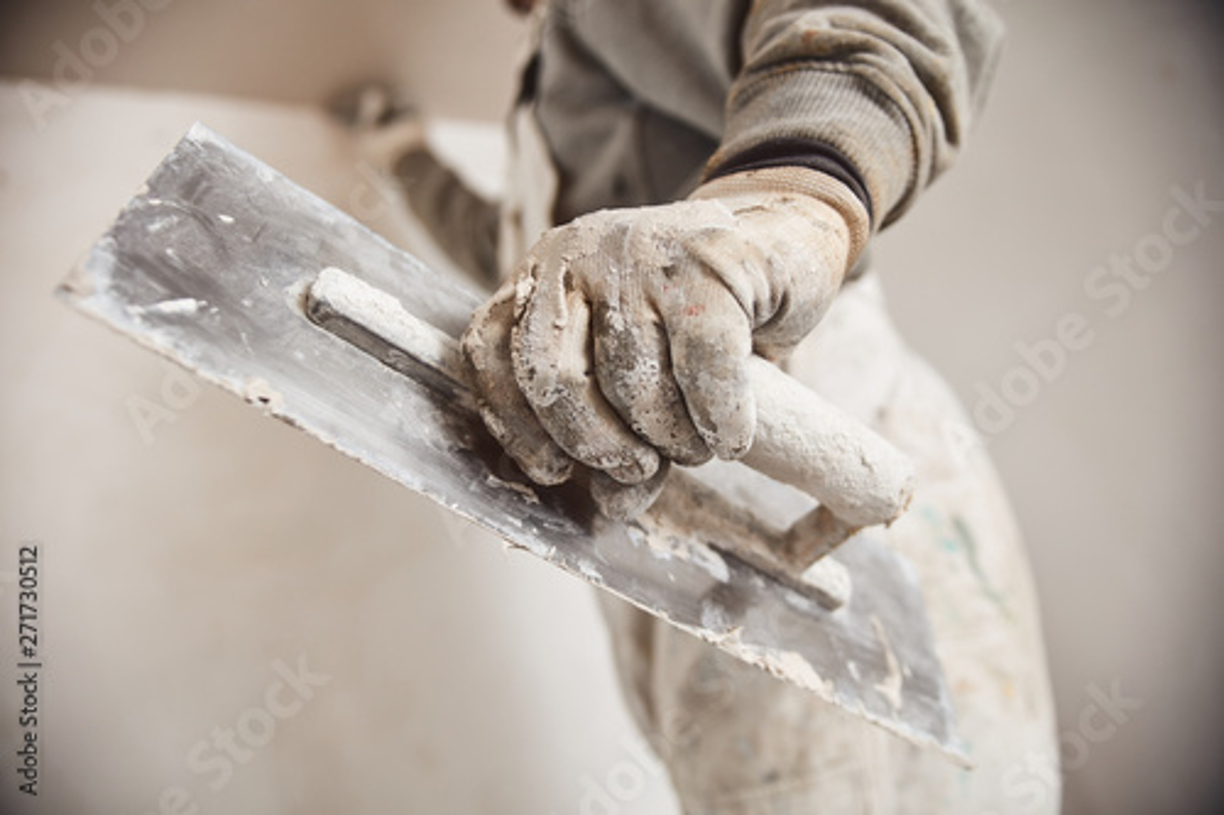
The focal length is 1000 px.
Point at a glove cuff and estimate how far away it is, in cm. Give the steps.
Position in the image: (801, 187)
Endpoints: (706, 182), (870, 221)
Span in pixels = sqrt((870 - 706)^2 + (221 - 182)^2) = 169 px
Actual span ≈ 5.9 cm
Distance = focal length * actual span / span in pixels = 1000 * 5.9 / 169 = 34.9 cm
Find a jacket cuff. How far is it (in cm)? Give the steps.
Position in the image: (826, 133)
Endpoints: (730, 101), (914, 165)
Span in pixels = sqrt((914 - 730)^2 + (165 - 101)^2) = 195 px
Actual span ≈ 7.2 cm
Distance = focal length * actual span / span in pixels = 1000 * 7.2 / 195 = 36.9 cm
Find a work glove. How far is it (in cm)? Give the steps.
Position in the image: (659, 326)
Endpoints: (498, 439), (850, 194)
Span in pixels = sqrt((850 - 498)^2 + (439 - 194)^2) = 429 px
Actual span ≈ 13.0 cm
Distance = focal length * actual span / span in pixels = 1000 * 13.0 / 429 = 30.3 cm
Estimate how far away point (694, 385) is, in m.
0.292
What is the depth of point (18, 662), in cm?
53.9
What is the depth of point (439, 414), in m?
0.331
